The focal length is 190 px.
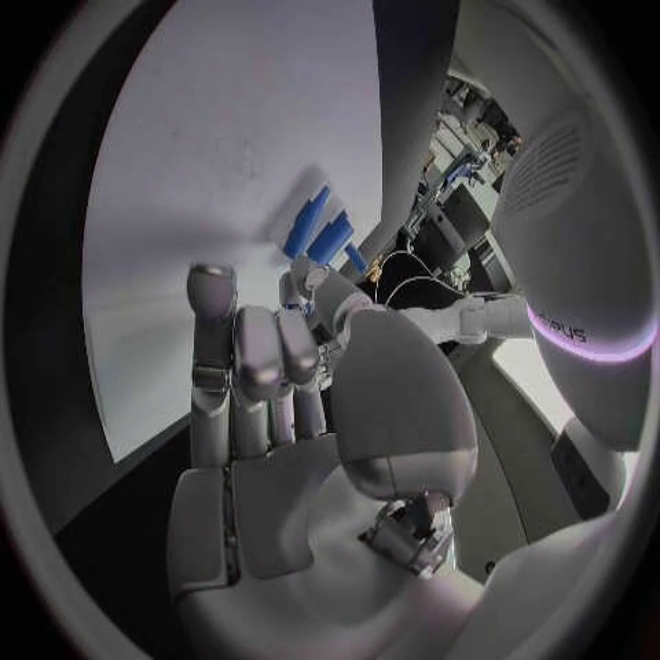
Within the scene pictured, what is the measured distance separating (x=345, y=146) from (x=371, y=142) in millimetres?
37

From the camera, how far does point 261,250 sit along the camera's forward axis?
0.436 feet

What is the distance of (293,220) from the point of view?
0.442 ft

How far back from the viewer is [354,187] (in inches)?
6.42

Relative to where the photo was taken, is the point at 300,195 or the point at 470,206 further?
the point at 470,206

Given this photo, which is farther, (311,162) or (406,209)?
(406,209)

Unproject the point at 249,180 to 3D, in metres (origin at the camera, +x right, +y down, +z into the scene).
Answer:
(-0.039, -0.061, 0.079)

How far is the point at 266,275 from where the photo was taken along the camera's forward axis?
6.50 inches

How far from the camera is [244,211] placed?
0.091 metres

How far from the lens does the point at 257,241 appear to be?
121 mm

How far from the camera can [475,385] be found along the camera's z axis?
6.542 ft

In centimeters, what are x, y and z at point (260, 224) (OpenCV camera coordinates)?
(-4.3, -5.6, 11.1)

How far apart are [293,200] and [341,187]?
57 millimetres

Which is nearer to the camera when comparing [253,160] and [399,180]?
[253,160]

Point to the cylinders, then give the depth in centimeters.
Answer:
(312, 224), 11.8 centimeters

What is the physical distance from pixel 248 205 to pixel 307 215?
0.129 ft

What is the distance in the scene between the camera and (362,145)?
11.9cm

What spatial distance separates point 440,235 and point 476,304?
0.793 meters
